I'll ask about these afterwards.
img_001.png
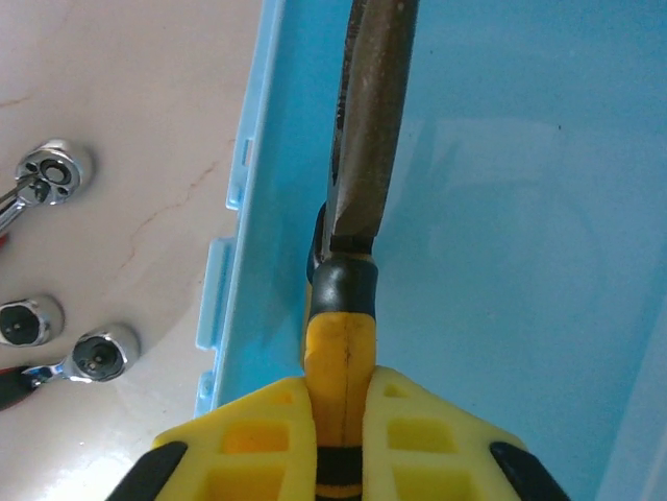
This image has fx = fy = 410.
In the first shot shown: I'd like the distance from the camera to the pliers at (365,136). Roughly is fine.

~8 cm

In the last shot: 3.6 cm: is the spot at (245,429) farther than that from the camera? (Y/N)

Y

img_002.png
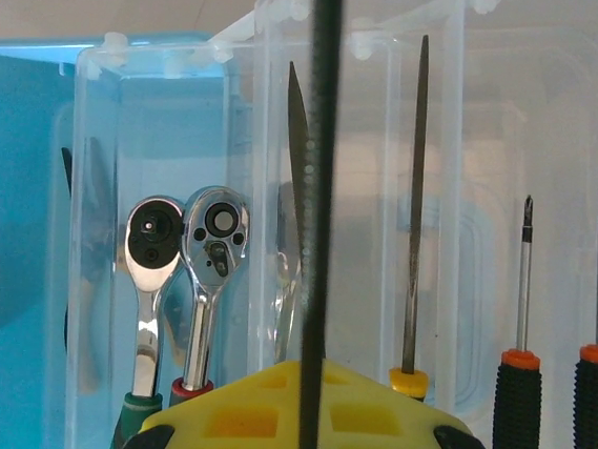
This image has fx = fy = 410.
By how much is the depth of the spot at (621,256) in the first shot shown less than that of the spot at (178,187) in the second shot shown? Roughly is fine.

5 cm

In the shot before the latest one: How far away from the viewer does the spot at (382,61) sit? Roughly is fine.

~8 cm

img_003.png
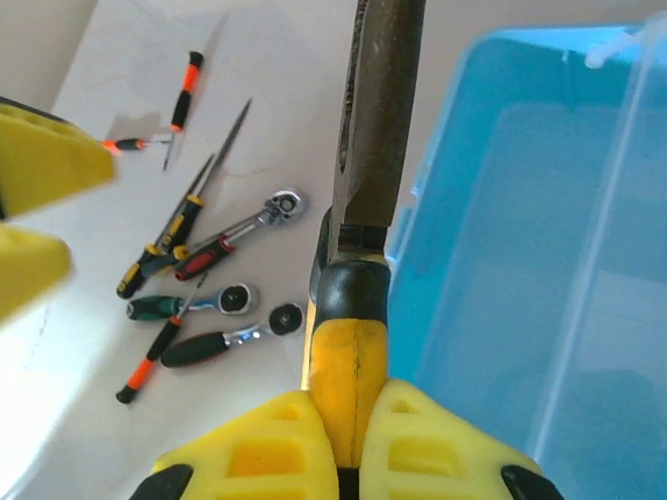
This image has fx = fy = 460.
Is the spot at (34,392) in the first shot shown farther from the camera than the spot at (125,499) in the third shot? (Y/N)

N

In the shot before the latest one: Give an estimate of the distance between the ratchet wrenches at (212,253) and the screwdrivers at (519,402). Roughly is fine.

~12 cm

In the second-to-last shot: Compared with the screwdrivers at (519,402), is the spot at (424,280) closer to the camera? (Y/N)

N

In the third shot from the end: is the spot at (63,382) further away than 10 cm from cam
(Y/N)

Y

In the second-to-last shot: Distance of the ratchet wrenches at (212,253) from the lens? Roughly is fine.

~17 cm

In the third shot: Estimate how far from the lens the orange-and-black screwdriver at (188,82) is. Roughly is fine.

~51 cm

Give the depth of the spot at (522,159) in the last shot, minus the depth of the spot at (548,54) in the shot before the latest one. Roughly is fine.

6 cm

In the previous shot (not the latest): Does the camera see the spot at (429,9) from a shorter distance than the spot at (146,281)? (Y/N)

Y

